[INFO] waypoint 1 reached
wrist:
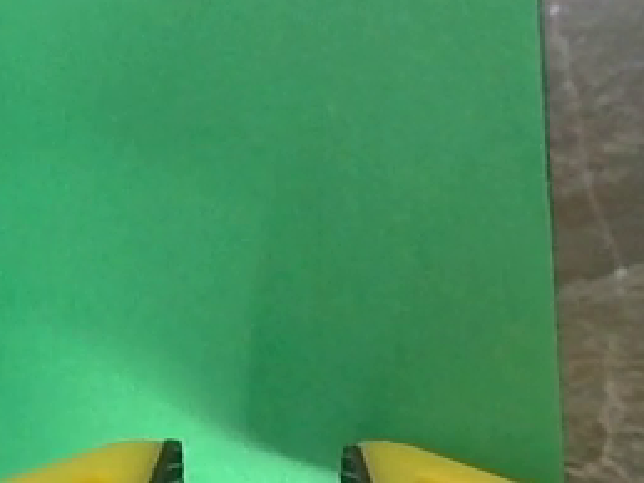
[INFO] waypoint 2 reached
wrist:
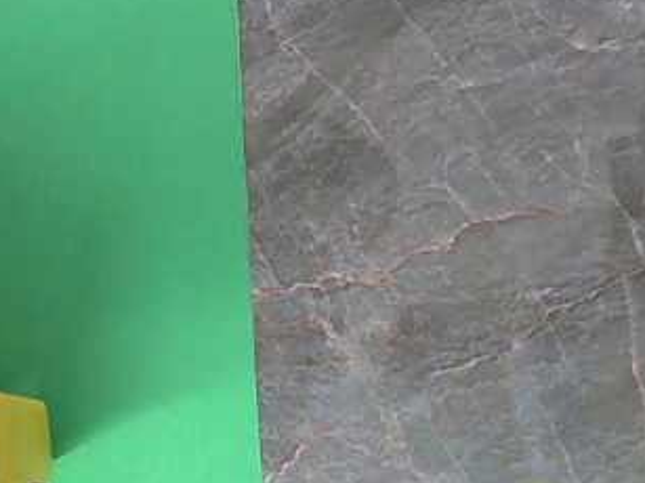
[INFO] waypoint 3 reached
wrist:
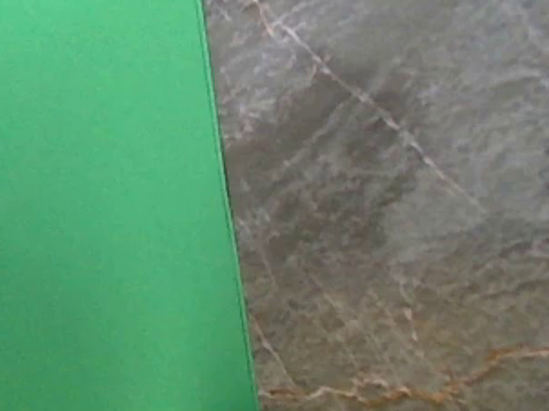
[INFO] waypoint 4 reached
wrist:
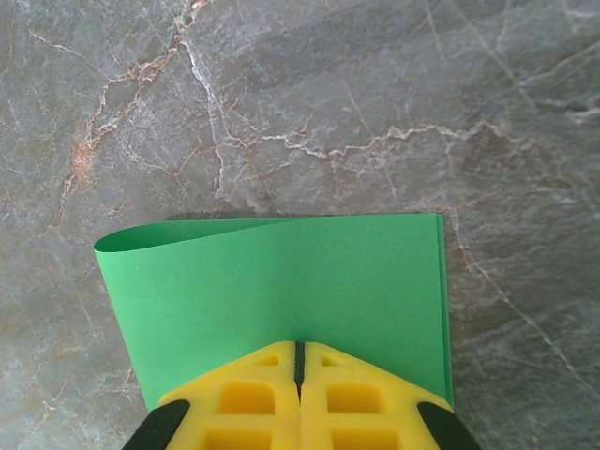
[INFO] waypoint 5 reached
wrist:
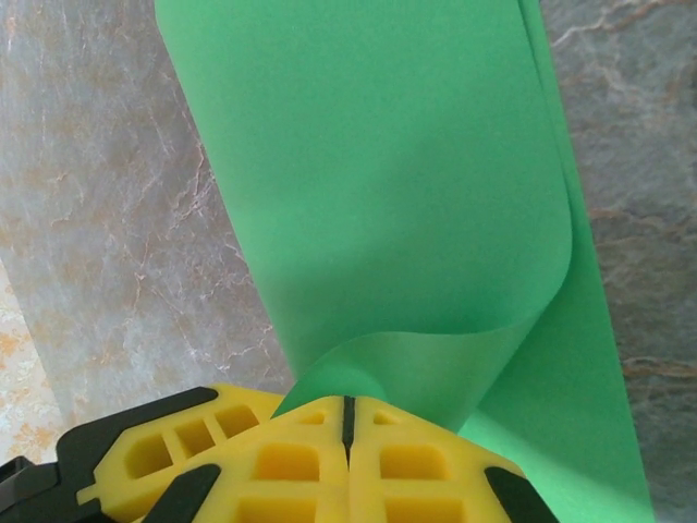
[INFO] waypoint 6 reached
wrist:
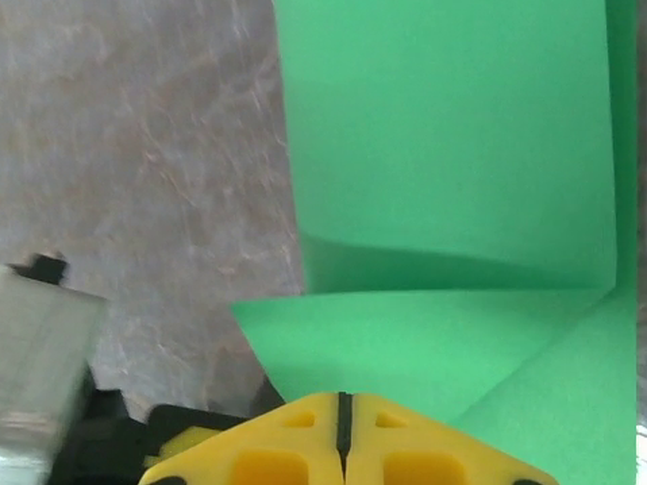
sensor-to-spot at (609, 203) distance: 10.3 centimetres.
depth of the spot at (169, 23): 21.8 centimetres.
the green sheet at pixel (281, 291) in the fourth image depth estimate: 9.2 centimetres.
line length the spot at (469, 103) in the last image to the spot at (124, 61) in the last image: 18.9 centimetres.
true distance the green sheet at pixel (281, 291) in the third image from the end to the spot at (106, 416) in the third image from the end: 12.7 centimetres.
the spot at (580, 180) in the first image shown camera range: 7.6 centimetres.
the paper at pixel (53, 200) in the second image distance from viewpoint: 17.2 centimetres.
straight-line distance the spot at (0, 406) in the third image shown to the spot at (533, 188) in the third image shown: 8.4 centimetres.
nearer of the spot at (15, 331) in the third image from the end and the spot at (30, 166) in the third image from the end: The spot at (30, 166) in the third image from the end.
